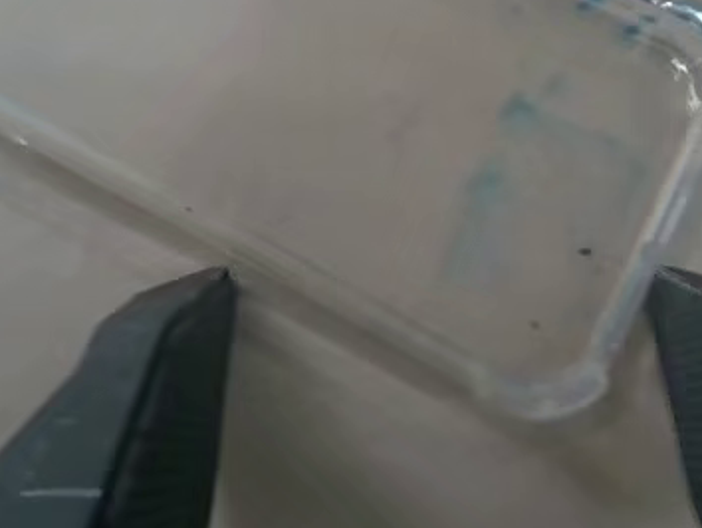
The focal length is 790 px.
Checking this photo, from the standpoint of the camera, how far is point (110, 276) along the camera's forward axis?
10.2 centimetres

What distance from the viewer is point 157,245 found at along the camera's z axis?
10.3 cm

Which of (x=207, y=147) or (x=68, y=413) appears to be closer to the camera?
(x=68, y=413)

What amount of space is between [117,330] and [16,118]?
4.4 centimetres

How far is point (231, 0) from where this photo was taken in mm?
113

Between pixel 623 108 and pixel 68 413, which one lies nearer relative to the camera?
pixel 68 413

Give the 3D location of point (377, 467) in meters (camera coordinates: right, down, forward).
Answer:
(0.003, 0.025, 0.096)

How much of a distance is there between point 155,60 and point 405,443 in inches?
2.48

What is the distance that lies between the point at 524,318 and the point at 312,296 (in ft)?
0.089

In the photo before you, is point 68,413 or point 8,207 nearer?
point 68,413

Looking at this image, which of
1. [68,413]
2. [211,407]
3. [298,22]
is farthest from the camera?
[298,22]

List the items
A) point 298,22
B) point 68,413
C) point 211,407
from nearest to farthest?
1. point 68,413
2. point 211,407
3. point 298,22

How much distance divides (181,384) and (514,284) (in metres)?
0.044

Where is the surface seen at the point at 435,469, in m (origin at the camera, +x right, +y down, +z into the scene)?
(0.010, 0.025, 0.095)

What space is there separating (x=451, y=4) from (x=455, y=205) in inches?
1.21

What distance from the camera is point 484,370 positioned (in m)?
0.098

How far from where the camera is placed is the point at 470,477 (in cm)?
9.5

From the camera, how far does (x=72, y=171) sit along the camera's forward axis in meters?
0.106

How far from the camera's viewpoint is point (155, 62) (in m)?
0.110

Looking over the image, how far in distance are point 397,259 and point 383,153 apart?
1.5 centimetres

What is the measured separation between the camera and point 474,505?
94 millimetres

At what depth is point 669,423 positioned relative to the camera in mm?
95

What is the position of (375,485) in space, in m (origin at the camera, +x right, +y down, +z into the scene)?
(0.003, 0.027, 0.095)
